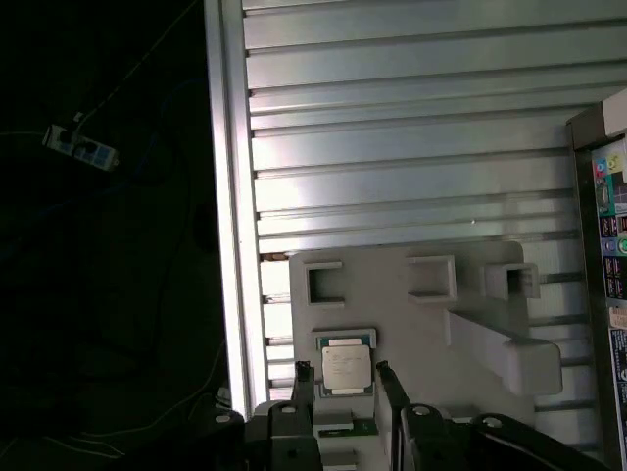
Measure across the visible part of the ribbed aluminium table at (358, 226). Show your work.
Real size ≈ 33.6 cm
Edges: (220, 226), (579, 226)
Size in the image = 579 - 220 = 359 px
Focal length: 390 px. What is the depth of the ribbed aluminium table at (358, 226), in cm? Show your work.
Distance from the camera = focal length * real size / size in the image = 390 * 33.6 / 359 = 36.5 cm
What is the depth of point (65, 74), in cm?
121.2
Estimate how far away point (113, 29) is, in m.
1.211
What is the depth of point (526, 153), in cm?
36.4
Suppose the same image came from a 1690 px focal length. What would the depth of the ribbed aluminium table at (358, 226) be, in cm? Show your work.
Distance from the camera = focal length * real size / size in the image = 1690 * 33.6 / 359 = 158.2 cm
